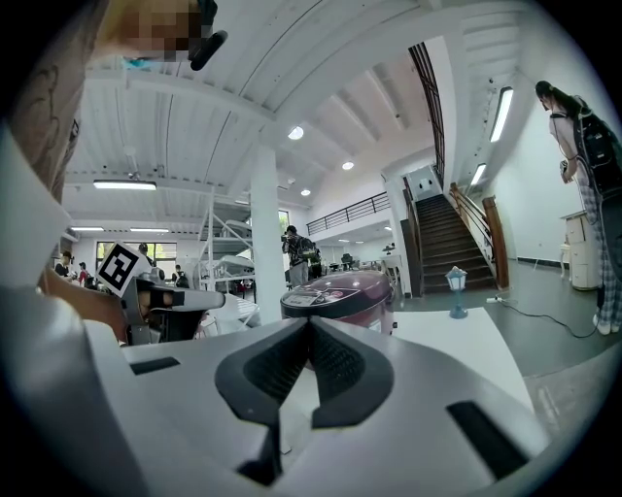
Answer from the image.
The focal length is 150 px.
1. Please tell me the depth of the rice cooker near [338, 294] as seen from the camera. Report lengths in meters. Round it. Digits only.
0.3
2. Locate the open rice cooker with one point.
no open rice cooker visible
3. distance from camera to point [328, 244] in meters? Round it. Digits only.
8.8
